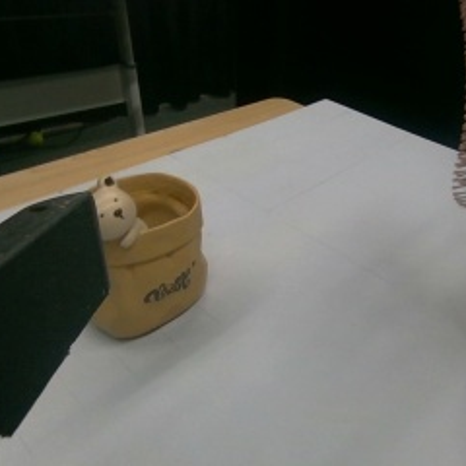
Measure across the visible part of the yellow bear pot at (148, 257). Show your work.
True size ≈ 10.4 cm
Edge pixels: (145, 335), (167, 175)
Apparent size = √((167 - 145)² + (335 - 175)²) = 162 px
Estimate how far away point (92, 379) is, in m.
0.241
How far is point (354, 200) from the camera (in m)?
0.421
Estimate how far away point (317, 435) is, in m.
0.227
